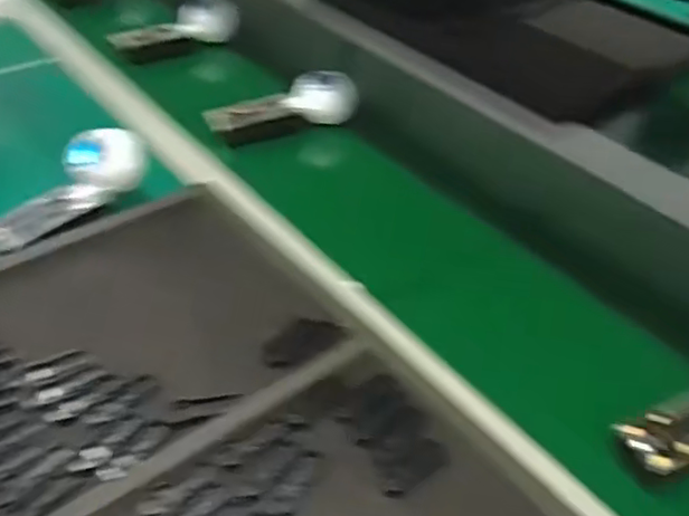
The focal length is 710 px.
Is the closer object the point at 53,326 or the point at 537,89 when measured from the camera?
the point at 53,326

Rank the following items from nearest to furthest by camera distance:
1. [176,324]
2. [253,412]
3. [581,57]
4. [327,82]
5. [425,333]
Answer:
1. [253,412]
2. [176,324]
3. [425,333]
4. [327,82]
5. [581,57]

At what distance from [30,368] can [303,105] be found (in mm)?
467

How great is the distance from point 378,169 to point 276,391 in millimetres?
445

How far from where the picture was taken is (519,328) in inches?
24.67

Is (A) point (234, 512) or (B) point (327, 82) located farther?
(B) point (327, 82)

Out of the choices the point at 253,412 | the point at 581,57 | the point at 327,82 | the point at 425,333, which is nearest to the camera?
the point at 253,412

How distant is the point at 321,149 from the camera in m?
0.920

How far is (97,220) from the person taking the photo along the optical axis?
69.2 cm

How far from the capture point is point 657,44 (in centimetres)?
118.7

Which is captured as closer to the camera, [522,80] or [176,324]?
[176,324]

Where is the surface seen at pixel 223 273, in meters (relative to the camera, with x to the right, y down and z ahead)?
(-0.103, 0.013, 0.606)

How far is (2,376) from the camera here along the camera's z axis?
0.559 metres

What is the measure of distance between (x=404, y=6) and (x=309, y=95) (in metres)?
0.667

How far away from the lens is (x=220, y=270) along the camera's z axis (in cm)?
60.8

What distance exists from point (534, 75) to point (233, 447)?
2.708 feet

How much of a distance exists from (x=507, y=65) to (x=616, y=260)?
378mm

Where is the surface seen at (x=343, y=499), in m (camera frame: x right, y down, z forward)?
(0.000, 0.163, 0.475)

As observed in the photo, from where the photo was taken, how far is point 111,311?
597 mm

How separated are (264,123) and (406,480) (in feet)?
1.721

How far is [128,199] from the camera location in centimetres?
72.8

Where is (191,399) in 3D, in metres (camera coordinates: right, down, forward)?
(-0.114, 0.106, 0.535)

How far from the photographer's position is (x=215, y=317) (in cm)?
58.4
